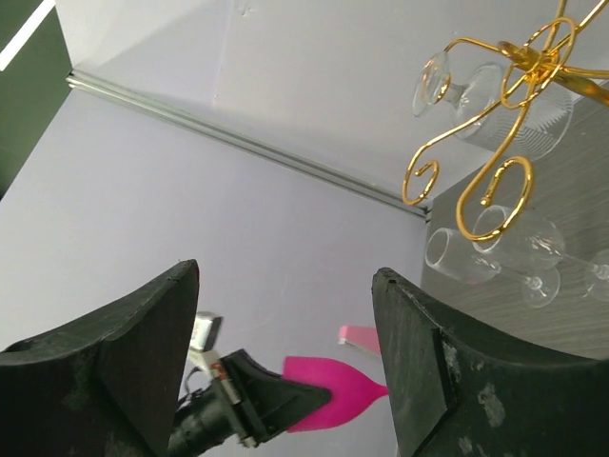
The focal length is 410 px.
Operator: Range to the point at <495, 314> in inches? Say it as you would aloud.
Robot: twenty-seven inches
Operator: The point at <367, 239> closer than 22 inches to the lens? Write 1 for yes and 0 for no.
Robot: 0
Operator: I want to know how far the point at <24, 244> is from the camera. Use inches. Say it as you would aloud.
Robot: thirty-two inches
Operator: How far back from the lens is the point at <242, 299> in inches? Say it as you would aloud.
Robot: thirty-six inches
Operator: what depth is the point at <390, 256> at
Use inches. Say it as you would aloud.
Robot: forty-two inches
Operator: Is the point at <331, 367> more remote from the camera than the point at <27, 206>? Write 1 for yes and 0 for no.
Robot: 0
